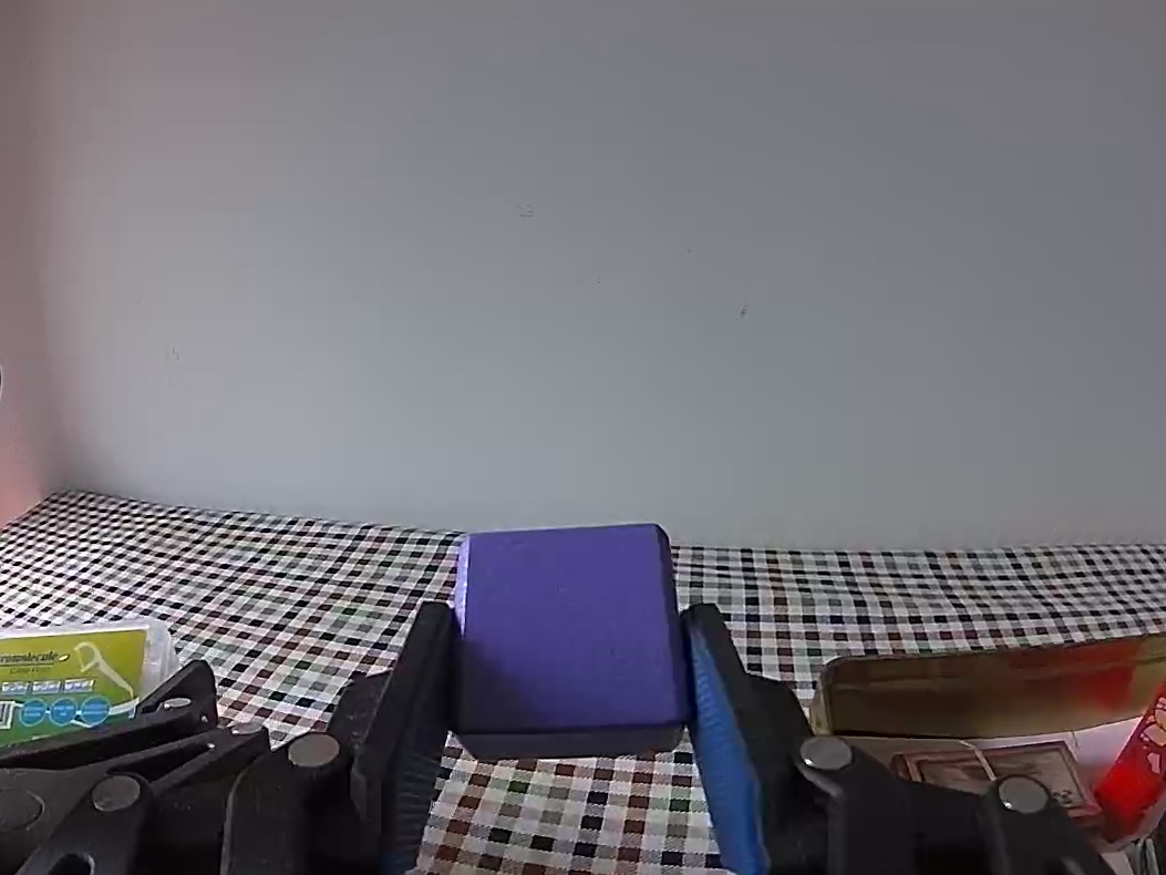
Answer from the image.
Question: Tell me if the purple block would slide into a 20 mm opening without touching the sides. (yes/no)
Answer: No.

Question: The purple block and the gold tin tray: which one is nearer to the camera?
Answer: purple block

